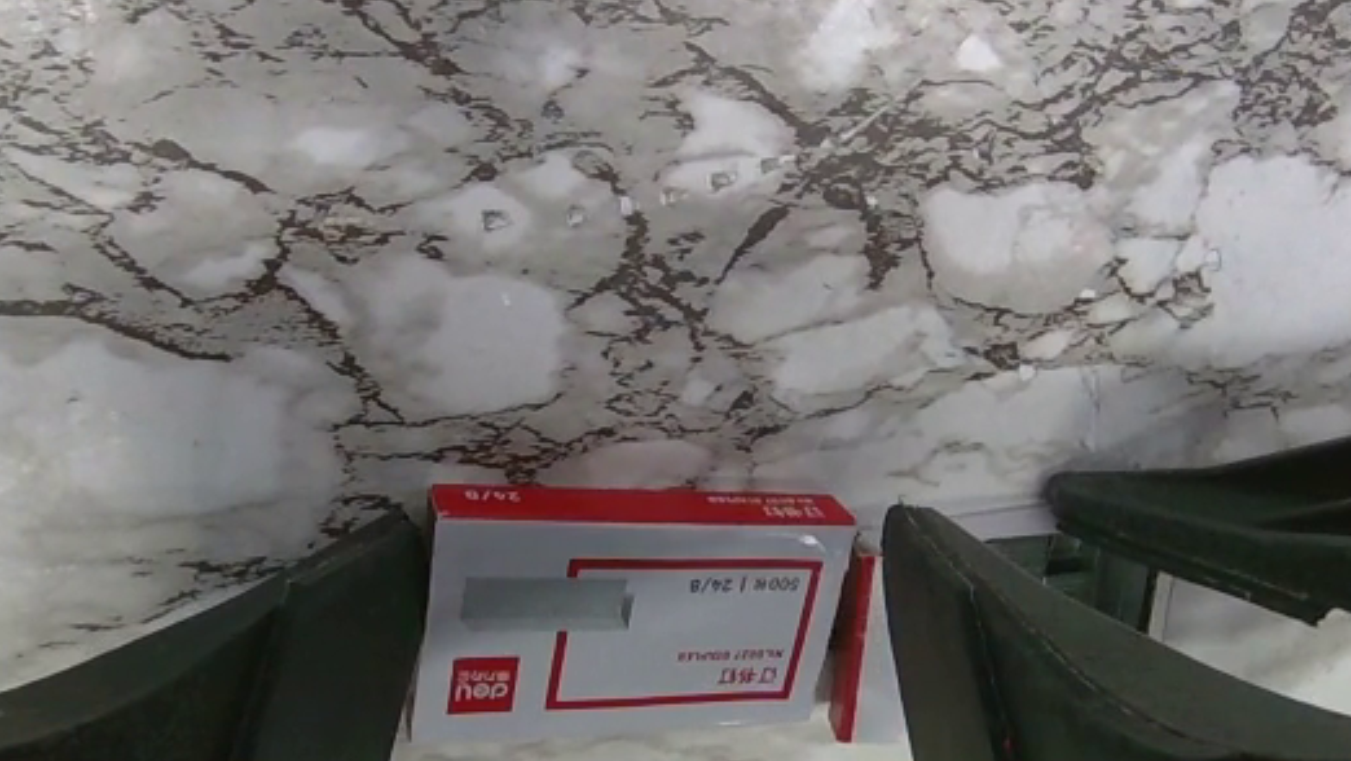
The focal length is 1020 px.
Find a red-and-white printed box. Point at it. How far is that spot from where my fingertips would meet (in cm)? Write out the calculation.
Where the fingertips would meet: pixel (651, 530), depth ≈ 14.9 cm
Red-and-white printed box: pixel (591, 612), depth ≈ 15.5 cm
Forward = object depth - fingertip depth = 15.5 - 14.9 = 0.6 cm
Right of the fingertips ≈ -0.9 cm
Down from the fingertips ≈ 1.3 cm
Straight-line distance = sqrt(forward^2 + right^2 + down^2) = sqrt(0.6^2 + (-0.9)^2 + 1.3^2) = 1.7 cm
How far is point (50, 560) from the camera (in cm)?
13.5
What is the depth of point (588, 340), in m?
0.151
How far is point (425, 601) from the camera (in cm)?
14.7
